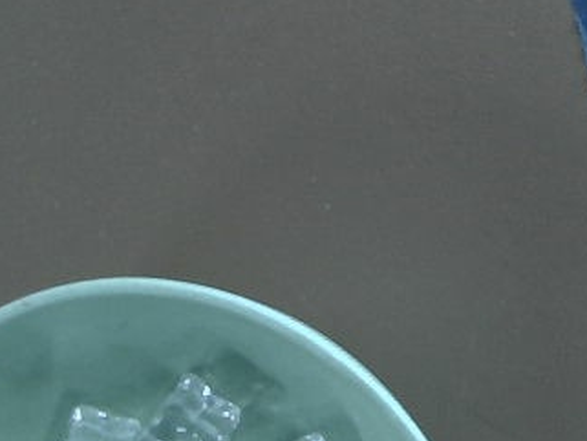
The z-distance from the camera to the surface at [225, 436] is 211 millimetres.
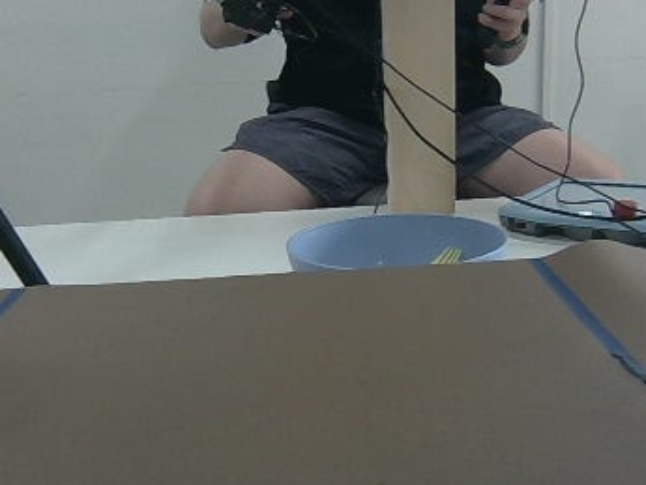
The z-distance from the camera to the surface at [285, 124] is 1498 millimetres.
